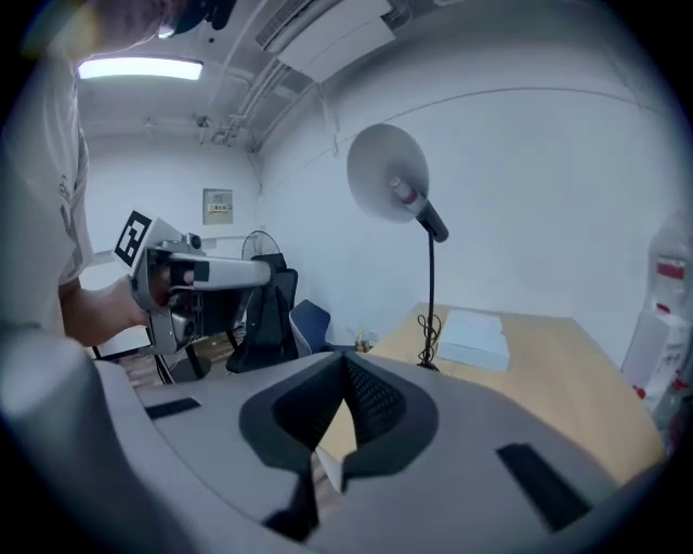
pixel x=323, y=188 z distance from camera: 152 centimetres
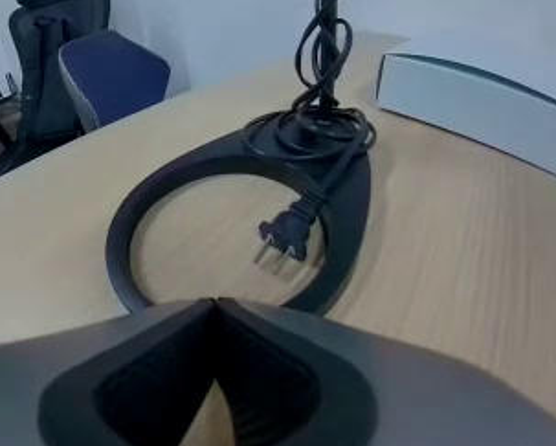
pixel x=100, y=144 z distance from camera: 25 centimetres
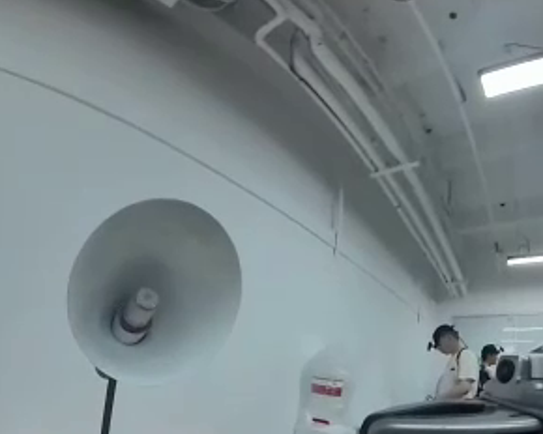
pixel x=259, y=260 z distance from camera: 160 centimetres
